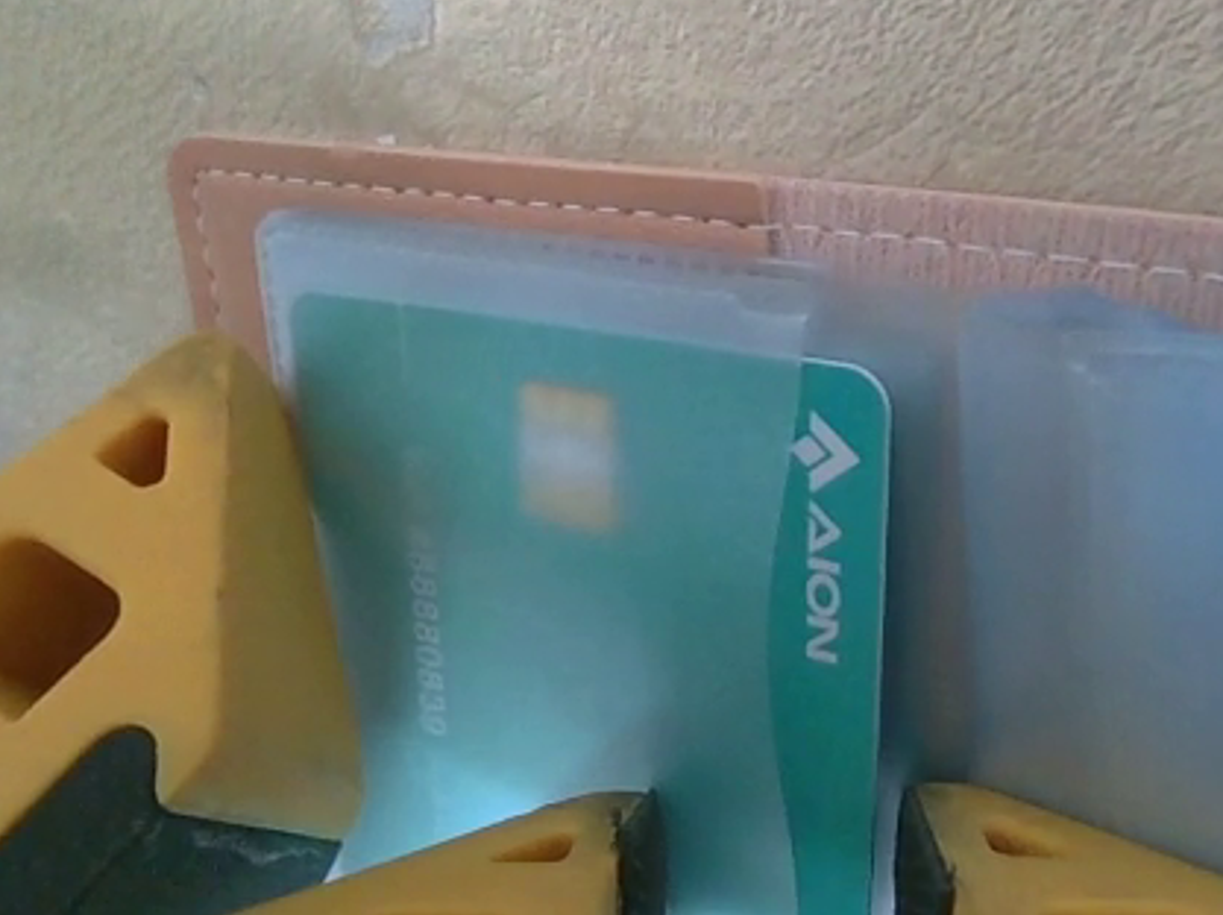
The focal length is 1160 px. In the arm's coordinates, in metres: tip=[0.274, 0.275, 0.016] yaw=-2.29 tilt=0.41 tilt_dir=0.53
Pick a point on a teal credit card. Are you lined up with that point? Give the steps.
Teal credit card: at (828, 576)
Spot straight below the gripper: (784, 837)
Offset right in the picture ≈ 0.005 m
Offset up in the picture ≈ 0.027 m
Picture right, in the arm's axes = (cos(yaw), sin(yaw)) = (cos(-2.29), sin(-2.29)) = (-0.659, -0.752)
Picture up, in the arm's axes = (-sin(yaw), cos(yaw)) = (0.752, -0.659)
Move = offset right × picture right + offset up × picture up = 0.005 × (-0.659, -0.752) + 0.027 × (0.752, -0.659) = (0.017, -0.022) m
New position = tip + move = (0.274, 0.275) + (0.017, -0.022) = (0.291, 0.253) m
Length of the move = √(0.017² + (-0.022)²) = 0.028 m
Lined up (within 0.02 m)? 0.028 ≥ 0.02, so no
